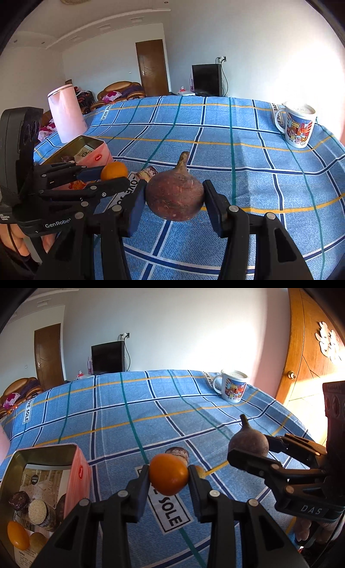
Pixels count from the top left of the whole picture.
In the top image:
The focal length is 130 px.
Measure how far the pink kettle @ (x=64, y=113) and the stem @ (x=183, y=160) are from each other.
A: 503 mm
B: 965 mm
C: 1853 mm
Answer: A
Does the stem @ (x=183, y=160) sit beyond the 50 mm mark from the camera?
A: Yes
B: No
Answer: A
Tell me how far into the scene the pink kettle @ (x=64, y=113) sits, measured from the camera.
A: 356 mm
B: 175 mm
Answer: A
